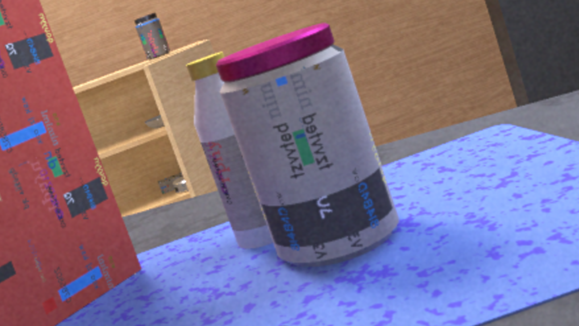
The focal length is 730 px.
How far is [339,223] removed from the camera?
1.548ft

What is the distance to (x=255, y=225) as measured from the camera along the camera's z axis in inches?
21.99

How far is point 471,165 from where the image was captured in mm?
593

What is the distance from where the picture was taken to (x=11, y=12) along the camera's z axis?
529 millimetres

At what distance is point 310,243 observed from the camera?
0.48 meters

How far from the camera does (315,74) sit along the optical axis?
456mm

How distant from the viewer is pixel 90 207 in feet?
1.86

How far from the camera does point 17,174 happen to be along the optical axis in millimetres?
521

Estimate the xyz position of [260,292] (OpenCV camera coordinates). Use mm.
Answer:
(-19, 83, 476)

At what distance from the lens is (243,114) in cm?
46.8
